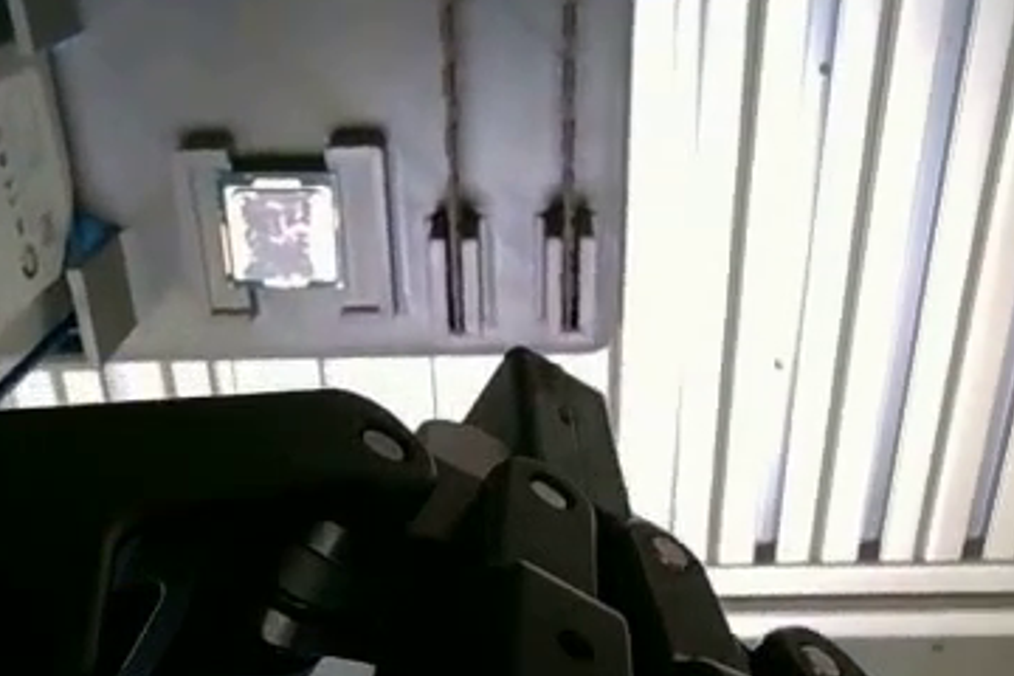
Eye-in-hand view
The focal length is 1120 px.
Does the processor chip fit in 20 millimeters of space side to side?
Options: Yes | No
Answer: No
Give the depth of the processor chip relative to the camera.
Options: 1326 millimeters | 678 millimeters | 177 millimeters | 346 millimeters
Answer: 346 millimeters
depth from camera for the holder
Options: 324 millimeters | 160 millimeters | 654 millimeters
Answer: 324 millimeters
